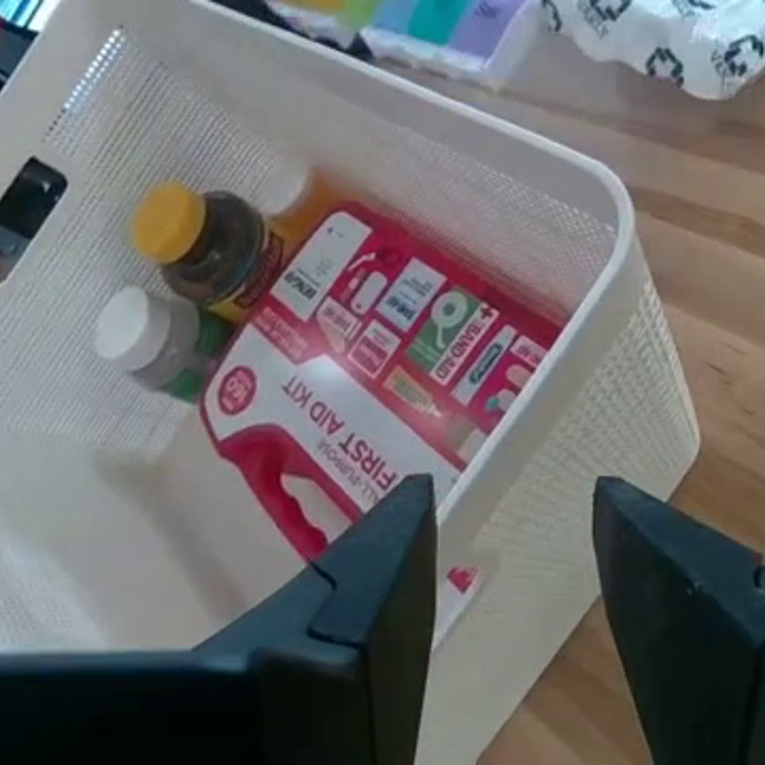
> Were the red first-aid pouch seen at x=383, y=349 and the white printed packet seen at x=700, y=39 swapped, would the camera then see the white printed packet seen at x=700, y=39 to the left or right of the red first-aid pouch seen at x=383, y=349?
left
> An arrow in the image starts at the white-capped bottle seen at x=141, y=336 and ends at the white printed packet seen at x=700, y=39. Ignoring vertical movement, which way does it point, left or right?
right
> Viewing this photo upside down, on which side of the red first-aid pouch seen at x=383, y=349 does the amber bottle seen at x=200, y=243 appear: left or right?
right
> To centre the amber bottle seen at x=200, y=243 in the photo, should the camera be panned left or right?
left
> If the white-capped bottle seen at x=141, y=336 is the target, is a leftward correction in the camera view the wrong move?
no
